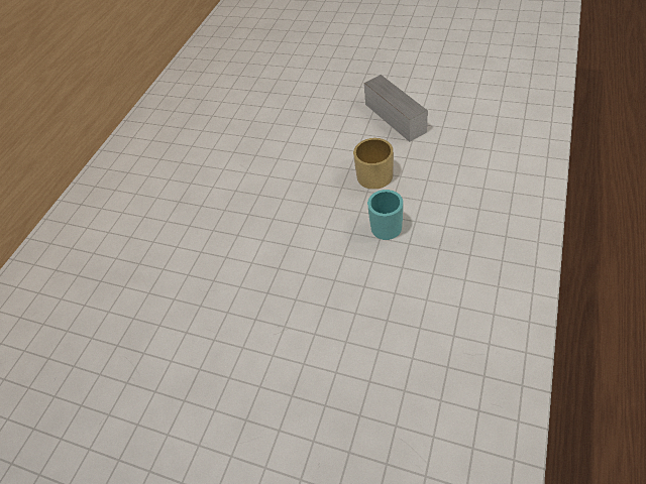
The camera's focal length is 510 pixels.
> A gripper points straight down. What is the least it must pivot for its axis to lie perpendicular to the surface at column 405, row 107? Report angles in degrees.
1 deg
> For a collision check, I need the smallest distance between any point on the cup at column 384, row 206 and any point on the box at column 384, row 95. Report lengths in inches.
6 inches
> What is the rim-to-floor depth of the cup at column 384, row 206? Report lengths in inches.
2 inches
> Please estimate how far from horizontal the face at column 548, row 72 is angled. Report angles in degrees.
0 deg
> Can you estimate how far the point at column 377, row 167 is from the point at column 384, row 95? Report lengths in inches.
6 inches
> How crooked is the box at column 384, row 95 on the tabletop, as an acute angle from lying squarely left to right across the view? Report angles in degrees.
58 deg
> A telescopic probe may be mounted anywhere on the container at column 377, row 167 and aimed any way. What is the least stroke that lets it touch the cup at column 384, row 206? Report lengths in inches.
2 inches
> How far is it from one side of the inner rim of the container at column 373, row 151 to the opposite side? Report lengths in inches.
2 inches
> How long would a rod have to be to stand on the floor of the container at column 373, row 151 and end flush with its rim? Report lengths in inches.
2 inches
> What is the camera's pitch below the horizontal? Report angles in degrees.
52 deg
